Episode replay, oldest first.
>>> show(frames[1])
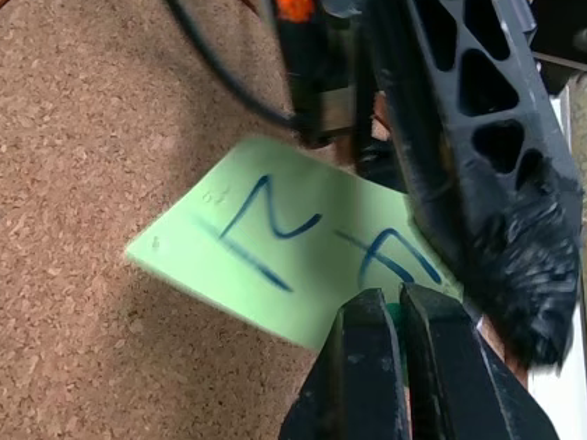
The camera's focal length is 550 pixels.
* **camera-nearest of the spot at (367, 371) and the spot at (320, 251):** spot at (367, 371)
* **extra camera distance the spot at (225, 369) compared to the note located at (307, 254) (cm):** 5
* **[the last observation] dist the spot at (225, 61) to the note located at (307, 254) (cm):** 13
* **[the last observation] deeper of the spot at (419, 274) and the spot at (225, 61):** spot at (225, 61)
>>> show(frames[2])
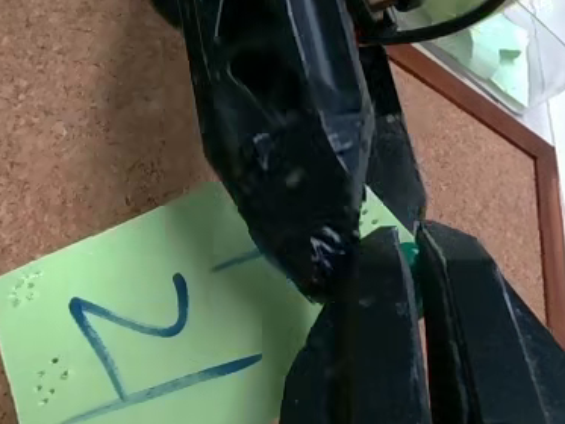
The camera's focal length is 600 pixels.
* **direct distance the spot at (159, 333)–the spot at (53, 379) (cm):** 2
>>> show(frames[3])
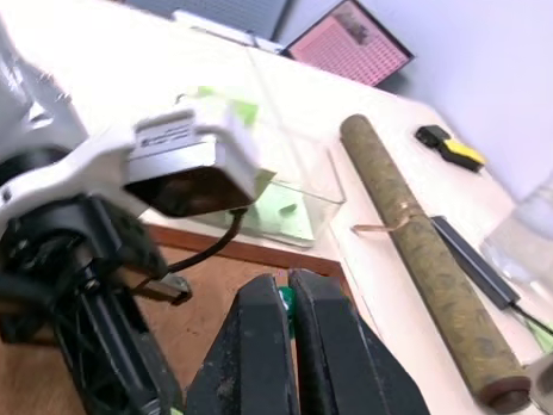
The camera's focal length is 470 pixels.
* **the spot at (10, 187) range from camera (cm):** 16
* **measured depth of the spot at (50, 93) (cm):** 21
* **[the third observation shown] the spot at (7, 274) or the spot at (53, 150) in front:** spot at (7, 274)
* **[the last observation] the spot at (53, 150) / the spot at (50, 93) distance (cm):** 3
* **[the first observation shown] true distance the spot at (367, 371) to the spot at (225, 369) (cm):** 11
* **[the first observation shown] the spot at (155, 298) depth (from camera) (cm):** 16
